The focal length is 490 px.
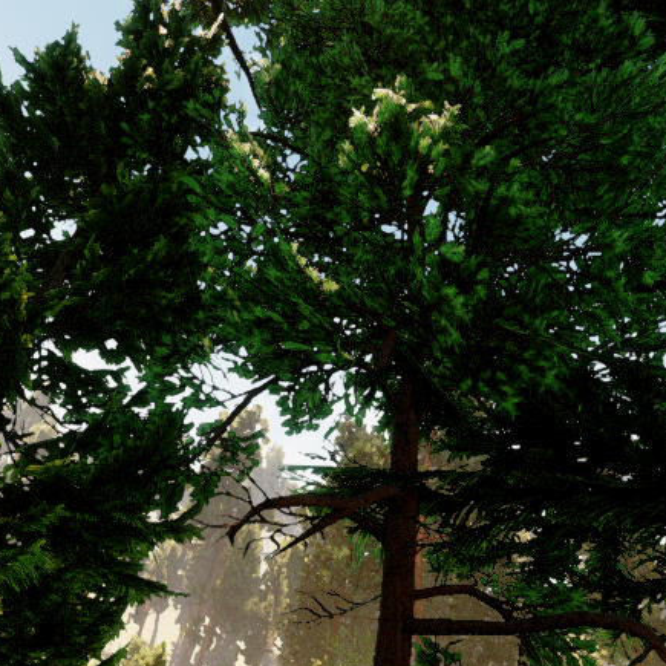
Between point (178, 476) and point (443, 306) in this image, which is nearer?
point (443, 306)

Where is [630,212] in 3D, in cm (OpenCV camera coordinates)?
(236, -96, 426)

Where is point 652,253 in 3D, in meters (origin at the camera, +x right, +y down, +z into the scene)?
(2.44, -0.61, 4.09)

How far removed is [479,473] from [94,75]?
920cm

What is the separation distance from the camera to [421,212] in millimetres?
10617

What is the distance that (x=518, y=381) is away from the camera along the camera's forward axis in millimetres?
6063

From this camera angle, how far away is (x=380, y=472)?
8.36m

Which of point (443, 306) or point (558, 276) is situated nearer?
point (443, 306)

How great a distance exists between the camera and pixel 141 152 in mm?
8396

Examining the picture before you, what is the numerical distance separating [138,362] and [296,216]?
3923mm

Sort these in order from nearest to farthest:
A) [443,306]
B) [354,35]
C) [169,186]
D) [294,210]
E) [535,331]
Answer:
[443,306], [535,331], [169,186], [294,210], [354,35]

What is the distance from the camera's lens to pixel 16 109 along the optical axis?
8113mm

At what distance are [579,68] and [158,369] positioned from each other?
28.5ft

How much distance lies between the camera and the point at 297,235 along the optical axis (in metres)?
9.31

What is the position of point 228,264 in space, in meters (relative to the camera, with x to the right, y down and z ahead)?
(-1.67, -1.08, 7.64)

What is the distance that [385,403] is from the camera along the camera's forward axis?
9781mm

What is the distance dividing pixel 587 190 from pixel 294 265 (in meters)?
3.29

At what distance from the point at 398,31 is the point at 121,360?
6.68 metres

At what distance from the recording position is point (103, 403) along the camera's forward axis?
290 inches

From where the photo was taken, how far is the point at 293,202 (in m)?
9.02

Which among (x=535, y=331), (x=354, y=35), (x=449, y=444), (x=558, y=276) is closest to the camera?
(x=535, y=331)

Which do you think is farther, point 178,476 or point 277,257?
point 178,476

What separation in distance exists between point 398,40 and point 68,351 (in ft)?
23.6
